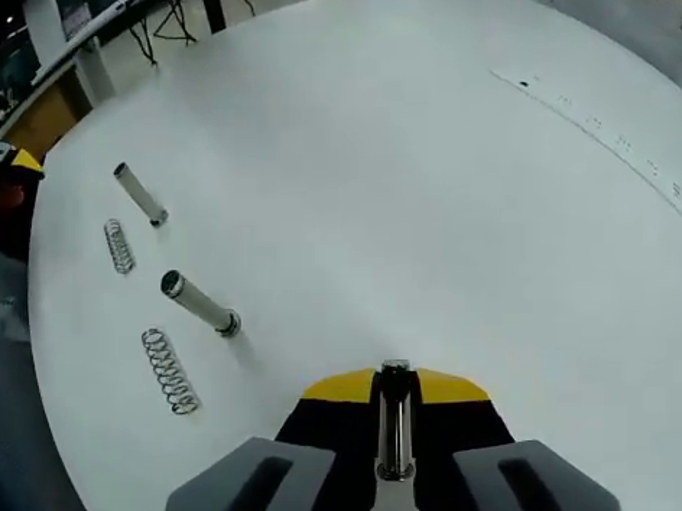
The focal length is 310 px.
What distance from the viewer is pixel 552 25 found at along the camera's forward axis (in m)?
0.412

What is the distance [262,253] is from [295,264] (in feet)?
0.080

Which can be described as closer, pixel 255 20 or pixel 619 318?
pixel 619 318

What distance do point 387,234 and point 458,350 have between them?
0.081 metres

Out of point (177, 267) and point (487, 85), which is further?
point (487, 85)

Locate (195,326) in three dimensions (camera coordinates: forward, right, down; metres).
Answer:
(0.170, -0.090, 0.044)

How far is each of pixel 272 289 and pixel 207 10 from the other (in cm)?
64.7

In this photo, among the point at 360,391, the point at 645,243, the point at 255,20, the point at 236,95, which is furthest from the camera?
the point at 255,20

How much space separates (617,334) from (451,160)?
0.575ft

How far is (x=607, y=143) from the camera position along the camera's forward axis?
214mm

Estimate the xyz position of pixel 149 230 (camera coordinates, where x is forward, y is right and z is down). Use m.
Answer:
(0.212, -0.155, -0.018)

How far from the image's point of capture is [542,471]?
0.136ft

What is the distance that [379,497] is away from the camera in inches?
4.53

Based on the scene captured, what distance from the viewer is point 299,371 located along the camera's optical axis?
15.2 centimetres

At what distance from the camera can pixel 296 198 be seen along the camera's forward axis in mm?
208

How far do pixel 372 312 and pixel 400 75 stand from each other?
0.254 meters

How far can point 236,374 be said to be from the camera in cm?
15.4

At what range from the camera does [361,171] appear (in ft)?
0.705

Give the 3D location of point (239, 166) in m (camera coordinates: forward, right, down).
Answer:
(0.232, -0.084, -0.070)

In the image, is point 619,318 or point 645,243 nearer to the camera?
point 619,318

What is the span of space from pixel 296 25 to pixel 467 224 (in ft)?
1.455

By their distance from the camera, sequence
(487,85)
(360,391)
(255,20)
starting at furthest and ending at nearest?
(255,20)
(487,85)
(360,391)

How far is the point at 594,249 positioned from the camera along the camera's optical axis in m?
0.162
